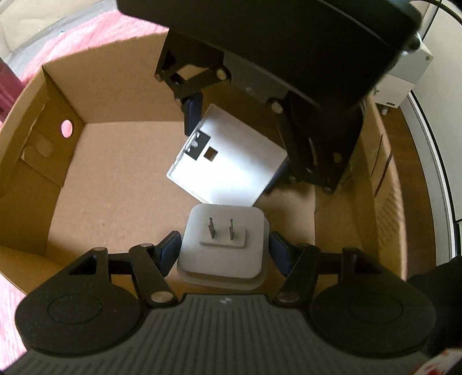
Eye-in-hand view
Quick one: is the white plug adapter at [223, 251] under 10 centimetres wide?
yes
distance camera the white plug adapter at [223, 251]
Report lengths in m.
Estimated at 0.130 metres.
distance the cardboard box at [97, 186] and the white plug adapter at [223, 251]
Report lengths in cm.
roughly 19.4 centimetres
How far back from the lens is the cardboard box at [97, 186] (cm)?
23.5 centimetres.
